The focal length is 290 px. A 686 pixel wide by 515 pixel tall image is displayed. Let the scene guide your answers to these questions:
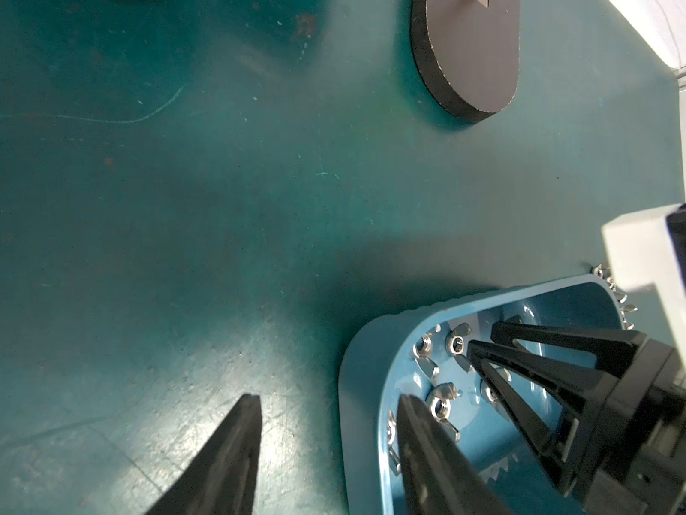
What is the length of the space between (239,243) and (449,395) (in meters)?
0.185

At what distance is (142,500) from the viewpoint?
0.136m

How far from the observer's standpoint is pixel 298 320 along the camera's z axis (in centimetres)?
17.8

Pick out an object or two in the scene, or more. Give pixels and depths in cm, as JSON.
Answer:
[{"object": "mat", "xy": [145, 222], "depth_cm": 14.4}]

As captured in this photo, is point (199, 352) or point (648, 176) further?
point (648, 176)

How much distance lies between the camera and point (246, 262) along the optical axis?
16.6 centimetres

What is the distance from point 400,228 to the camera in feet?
0.723

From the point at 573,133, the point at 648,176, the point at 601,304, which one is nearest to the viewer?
the point at 601,304

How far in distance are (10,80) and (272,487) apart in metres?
0.231

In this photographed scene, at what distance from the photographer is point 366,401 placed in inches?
5.57

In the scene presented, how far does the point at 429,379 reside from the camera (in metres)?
0.221

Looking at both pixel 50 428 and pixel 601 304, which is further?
pixel 601 304

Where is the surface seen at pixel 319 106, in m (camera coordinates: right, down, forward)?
(-0.017, -0.097, 0.195)

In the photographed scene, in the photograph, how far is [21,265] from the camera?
0.121 m

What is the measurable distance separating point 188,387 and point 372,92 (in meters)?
0.219

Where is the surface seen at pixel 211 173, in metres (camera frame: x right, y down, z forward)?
(-0.075, -0.045, 0.160)

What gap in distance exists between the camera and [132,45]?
0.476 feet

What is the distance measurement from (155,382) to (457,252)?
0.226m
